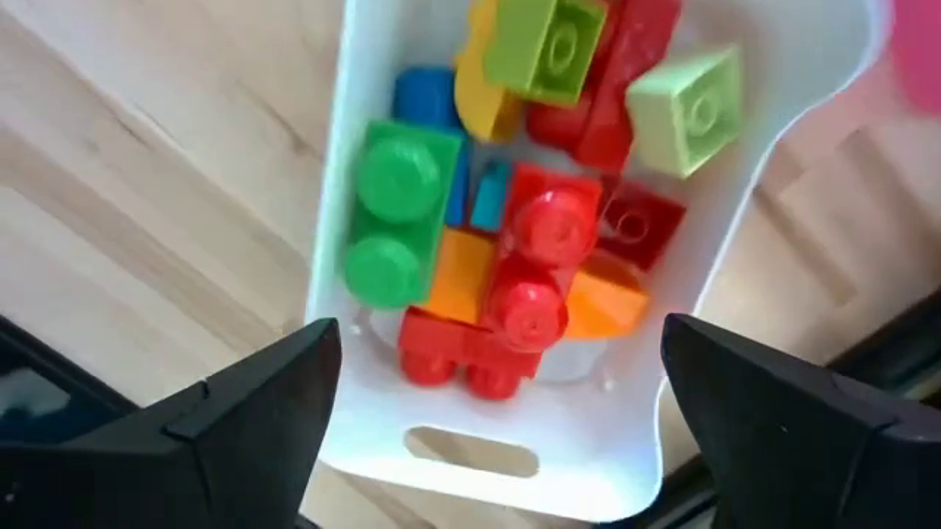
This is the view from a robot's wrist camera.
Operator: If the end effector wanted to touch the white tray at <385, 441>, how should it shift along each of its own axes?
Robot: 43 millimetres left, then 75 millimetres down, then 55 millimetres forward.
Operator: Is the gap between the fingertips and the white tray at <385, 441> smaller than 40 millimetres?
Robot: No.
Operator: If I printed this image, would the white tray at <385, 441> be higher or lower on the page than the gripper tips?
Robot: Lower.
